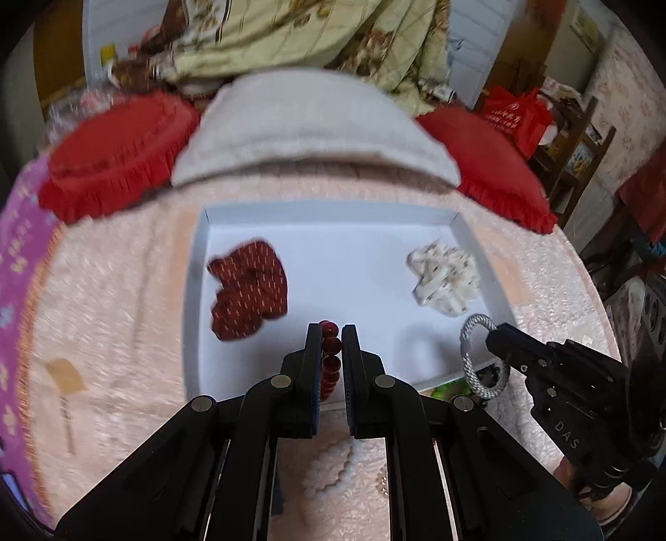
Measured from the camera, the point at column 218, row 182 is 31.4 cm away.
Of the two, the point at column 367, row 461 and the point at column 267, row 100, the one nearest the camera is the point at column 367, row 461.
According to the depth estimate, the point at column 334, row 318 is 24.0 cm from the camera.
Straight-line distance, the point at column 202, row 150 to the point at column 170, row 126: 7.8 cm.
